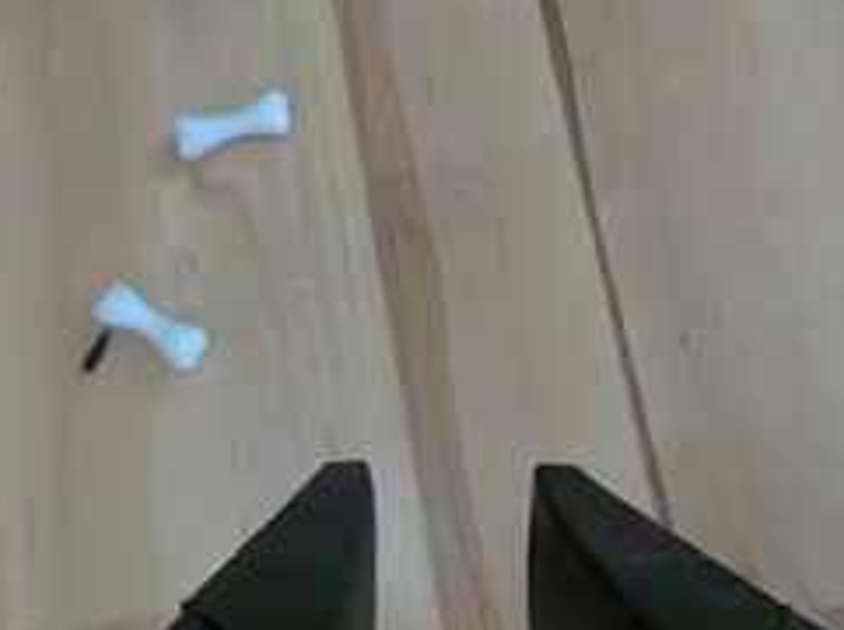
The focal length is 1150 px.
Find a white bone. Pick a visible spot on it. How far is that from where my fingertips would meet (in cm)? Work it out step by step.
Where the fingertips would meet: pixel (470, 529), depth ≈ 10.9 cm
White bone: pixel (127, 313), depth ≈ 23.7 cm
Ahead = object depth - fingertip depth = 23.7 - 10.9 = 12.8 cm
Right of the fingertips ≈ -5.9 cm
Down from the fingertips ≈ -2.3 cm
Straight-line distance = sqrt(ahead^2 + right^2 + down^2) = sqrt(12.8^2 + (-5.9)^2 + (-2.3)^2) = 14.3 cm
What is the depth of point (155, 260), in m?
0.242
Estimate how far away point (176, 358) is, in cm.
23.3
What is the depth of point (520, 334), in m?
0.227
